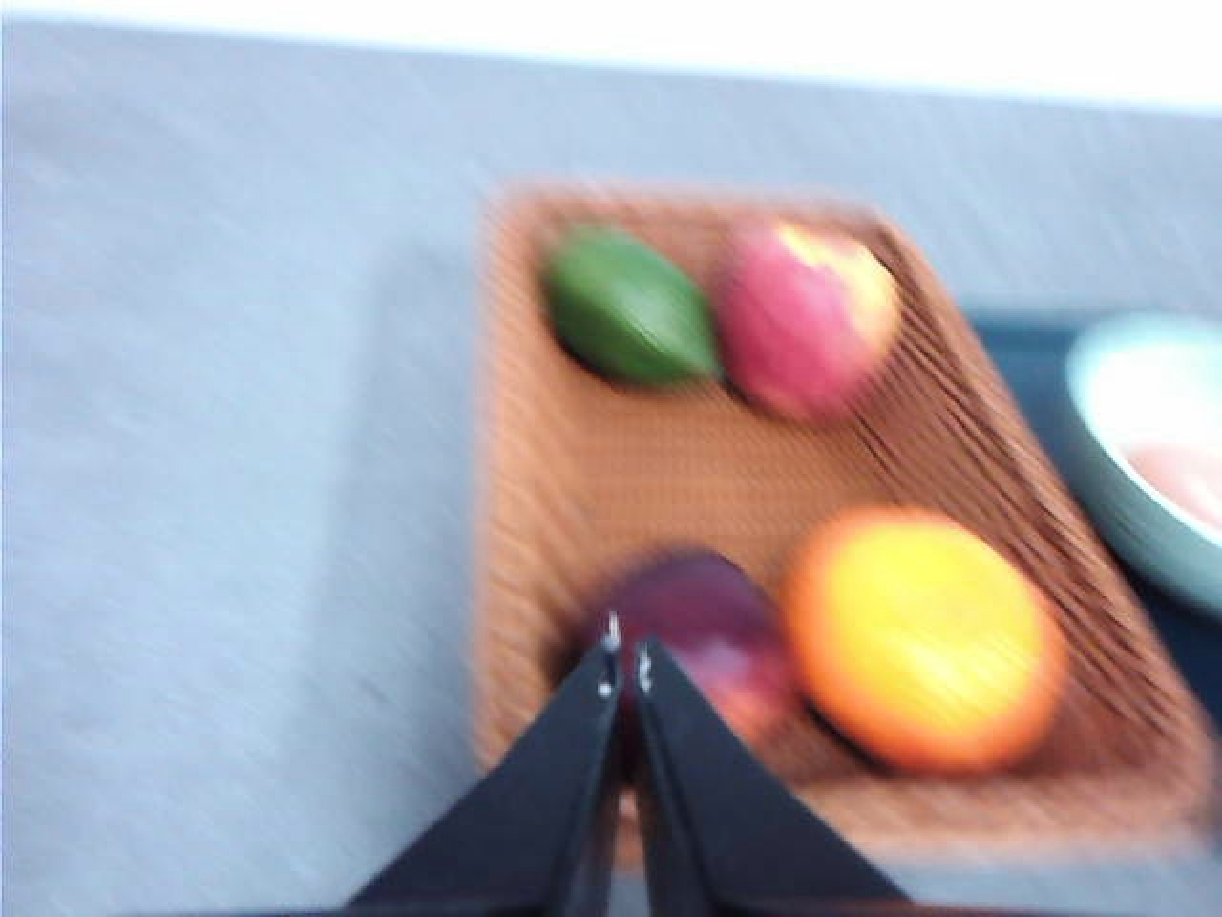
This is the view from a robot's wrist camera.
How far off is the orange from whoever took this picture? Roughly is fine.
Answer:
9 in
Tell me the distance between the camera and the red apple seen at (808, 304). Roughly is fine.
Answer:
13 in
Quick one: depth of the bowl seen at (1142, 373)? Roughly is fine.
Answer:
15 in
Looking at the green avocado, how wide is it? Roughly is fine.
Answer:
2 in
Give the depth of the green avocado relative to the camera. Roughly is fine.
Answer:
14 in
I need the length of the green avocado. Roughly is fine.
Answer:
4 in
